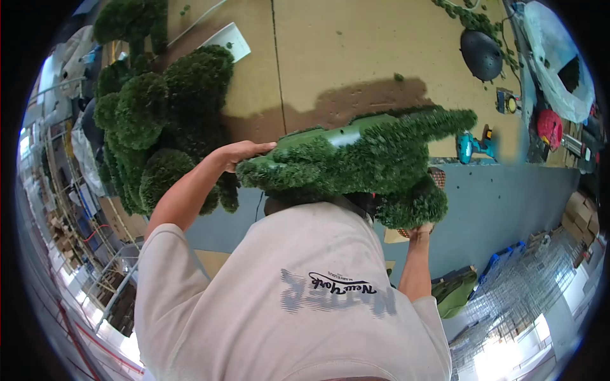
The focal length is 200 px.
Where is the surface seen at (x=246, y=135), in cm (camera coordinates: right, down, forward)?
(-22.2, -18.5, 60.1)

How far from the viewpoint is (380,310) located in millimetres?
216

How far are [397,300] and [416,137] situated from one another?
31.5 centimetres

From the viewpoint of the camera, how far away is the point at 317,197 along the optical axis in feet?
1.427

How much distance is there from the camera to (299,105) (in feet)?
1.824

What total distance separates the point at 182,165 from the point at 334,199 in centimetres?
40.4

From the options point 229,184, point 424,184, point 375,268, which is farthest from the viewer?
point 229,184

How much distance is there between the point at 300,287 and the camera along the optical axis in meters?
0.224

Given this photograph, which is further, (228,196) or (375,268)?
(228,196)

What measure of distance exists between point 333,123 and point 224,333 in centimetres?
58.1

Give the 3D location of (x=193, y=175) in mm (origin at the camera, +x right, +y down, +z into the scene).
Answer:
(-246, -33, 342)

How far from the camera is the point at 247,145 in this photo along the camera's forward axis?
42.8 cm

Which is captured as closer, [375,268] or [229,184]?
[375,268]

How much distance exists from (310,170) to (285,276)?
0.218 meters

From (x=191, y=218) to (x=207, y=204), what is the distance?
0.367 ft

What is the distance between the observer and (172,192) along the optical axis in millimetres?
303

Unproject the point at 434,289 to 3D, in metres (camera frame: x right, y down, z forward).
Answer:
(1.461, 1.184, 1.804)

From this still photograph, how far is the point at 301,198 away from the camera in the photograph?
1.434 feet

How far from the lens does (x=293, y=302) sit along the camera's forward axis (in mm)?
201

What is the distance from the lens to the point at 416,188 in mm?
442

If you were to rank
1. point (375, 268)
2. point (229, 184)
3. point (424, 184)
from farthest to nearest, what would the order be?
point (229, 184)
point (424, 184)
point (375, 268)

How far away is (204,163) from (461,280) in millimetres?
2722
